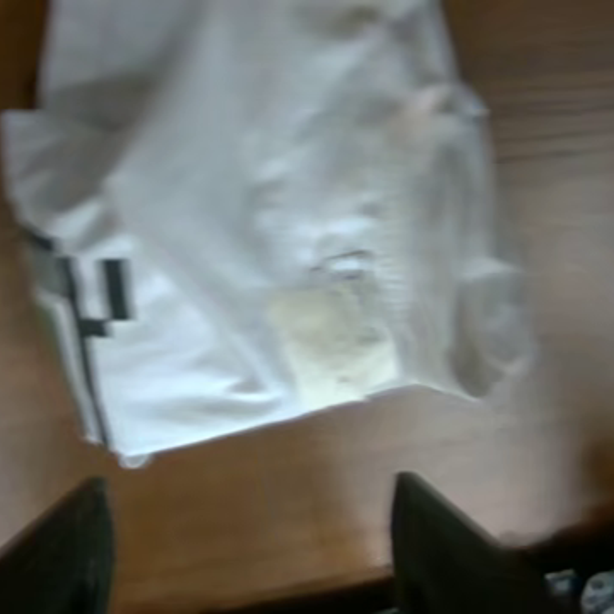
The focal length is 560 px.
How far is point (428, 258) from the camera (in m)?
0.263
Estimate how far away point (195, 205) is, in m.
0.226
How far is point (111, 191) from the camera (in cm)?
21.2
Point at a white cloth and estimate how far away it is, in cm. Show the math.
Position in the image: (248, 167)
Edge pixels: (34, 239), (488, 159)
Size in the image = √((488 − 34)² + (239 − 159)²) = 461 px
Real size ≈ 19.8 cm
Distance from the camera = focal length × real size / size in the image = 560 × 19.8 / 461 = 24.1 cm
